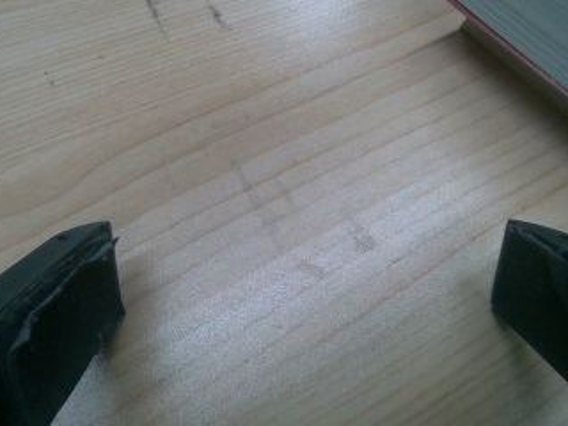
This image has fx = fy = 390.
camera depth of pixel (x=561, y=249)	7.2 cm
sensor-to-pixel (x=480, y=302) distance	9.9 cm
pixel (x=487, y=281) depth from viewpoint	10.2 cm
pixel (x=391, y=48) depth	13.8 cm
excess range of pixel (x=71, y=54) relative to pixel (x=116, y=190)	2.3 cm
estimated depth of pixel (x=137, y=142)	11.6 cm
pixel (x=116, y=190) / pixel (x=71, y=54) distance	6.1 cm
